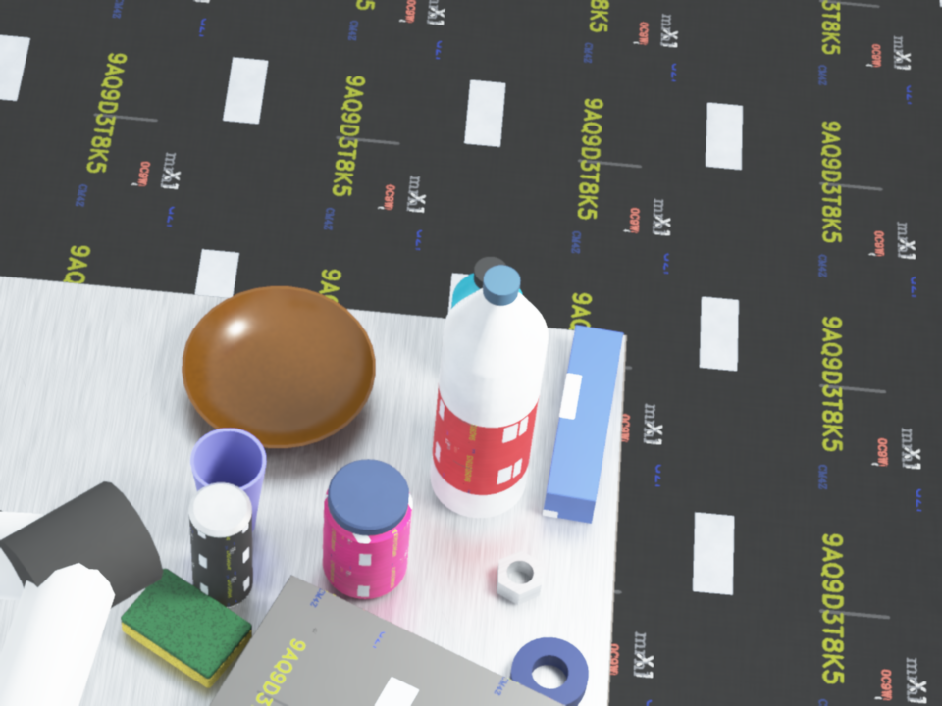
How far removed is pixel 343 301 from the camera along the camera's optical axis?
3.580 m

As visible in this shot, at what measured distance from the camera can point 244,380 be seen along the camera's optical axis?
246.3 cm

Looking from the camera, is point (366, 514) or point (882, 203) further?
point (882, 203)

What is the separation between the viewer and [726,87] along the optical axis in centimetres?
382.8

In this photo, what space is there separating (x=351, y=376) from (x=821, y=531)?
1135 millimetres

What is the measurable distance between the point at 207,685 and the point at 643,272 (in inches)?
58.37

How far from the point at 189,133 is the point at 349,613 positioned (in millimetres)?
1564

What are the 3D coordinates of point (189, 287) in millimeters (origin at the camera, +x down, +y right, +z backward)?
(-88, -379, -3578)

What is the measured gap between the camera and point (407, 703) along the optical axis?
2237 millimetres

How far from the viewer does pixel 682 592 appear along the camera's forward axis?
3.363m

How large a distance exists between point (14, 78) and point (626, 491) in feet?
3.506

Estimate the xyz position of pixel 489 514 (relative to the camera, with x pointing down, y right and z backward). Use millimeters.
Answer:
(146, 16, -2398)

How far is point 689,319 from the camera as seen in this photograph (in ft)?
11.806

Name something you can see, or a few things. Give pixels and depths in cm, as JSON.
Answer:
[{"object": "bowl", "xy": [279, 366], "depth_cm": 247.5}, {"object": "box", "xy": [583, 425], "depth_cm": 241.5}]

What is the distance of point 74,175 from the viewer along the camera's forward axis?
3.671m

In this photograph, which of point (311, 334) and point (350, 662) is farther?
point (311, 334)

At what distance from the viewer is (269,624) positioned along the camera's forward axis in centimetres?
227.0
